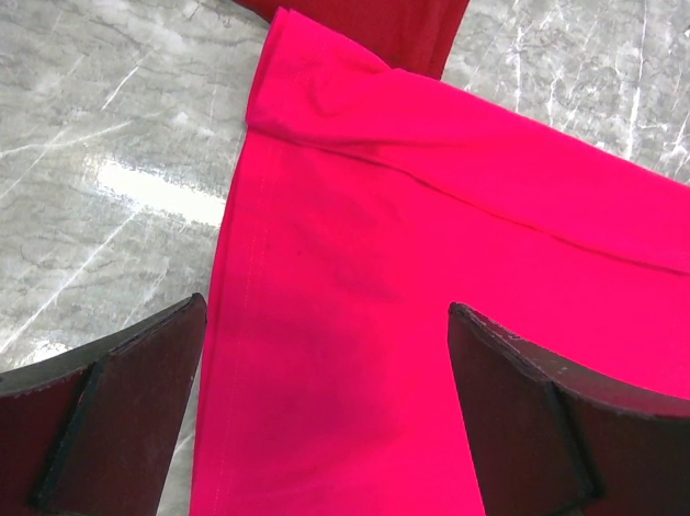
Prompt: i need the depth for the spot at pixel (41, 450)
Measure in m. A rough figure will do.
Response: approx. 0.07 m

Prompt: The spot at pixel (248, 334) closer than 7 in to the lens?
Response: no

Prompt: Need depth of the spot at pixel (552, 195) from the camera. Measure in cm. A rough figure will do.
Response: approx. 32 cm

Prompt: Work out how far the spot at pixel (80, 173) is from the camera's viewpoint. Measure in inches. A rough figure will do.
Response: approx. 9 in

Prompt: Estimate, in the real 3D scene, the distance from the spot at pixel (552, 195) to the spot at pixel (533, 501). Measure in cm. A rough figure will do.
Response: approx. 29 cm

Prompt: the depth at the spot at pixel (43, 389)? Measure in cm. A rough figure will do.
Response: approx. 7 cm

